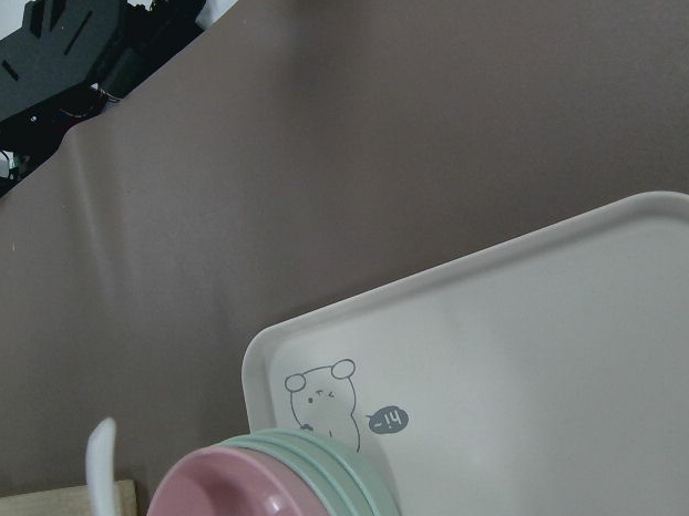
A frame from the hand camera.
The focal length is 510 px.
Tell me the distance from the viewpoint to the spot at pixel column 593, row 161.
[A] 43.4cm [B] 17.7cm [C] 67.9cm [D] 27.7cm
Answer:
[D] 27.7cm
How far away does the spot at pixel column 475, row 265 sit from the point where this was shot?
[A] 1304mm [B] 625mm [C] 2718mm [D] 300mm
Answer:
[D] 300mm
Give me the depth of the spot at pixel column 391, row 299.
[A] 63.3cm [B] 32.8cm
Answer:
[B] 32.8cm
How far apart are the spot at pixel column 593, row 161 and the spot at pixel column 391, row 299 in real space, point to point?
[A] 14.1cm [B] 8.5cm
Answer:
[A] 14.1cm
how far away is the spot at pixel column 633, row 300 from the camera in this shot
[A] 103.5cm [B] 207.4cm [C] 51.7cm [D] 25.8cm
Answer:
[D] 25.8cm
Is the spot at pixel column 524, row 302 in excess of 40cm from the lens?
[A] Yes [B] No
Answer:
[B] No
